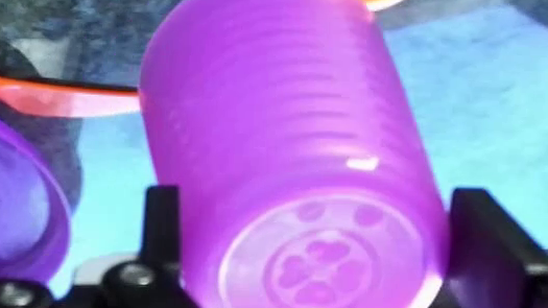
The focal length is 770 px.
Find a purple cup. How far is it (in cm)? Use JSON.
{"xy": [284, 140], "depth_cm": 14.8}
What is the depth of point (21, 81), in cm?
40.8
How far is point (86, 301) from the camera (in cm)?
12.4
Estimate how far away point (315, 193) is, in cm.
14.3
